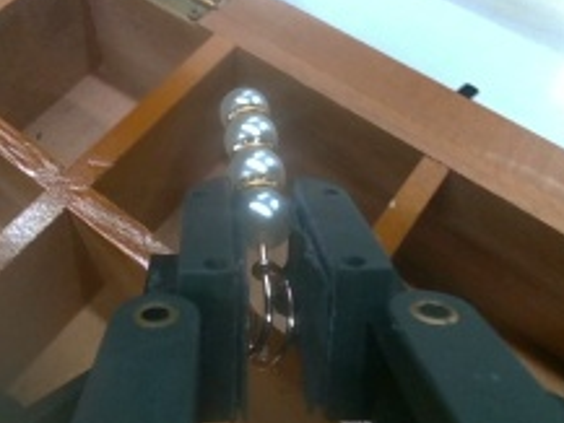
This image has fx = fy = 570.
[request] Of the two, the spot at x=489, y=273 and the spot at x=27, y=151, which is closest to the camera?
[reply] spot at x=27, y=151
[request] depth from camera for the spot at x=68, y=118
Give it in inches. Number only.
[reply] 7.6
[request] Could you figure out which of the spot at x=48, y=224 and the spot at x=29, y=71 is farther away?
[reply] spot at x=29, y=71
